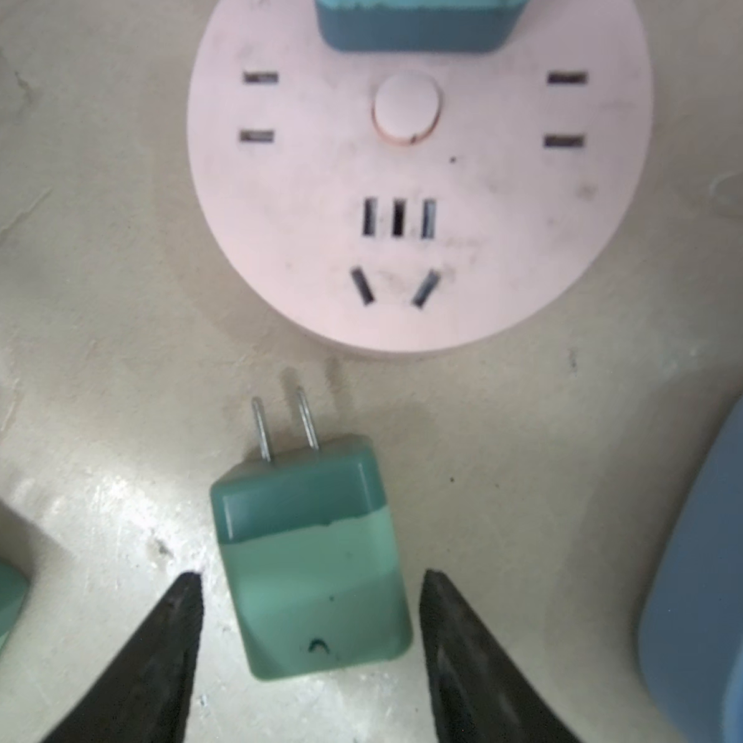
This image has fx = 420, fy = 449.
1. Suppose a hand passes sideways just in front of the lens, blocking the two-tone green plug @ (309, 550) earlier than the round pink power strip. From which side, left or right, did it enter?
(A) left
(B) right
A
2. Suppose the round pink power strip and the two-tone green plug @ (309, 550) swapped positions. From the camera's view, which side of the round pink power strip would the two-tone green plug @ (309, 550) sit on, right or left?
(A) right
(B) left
A
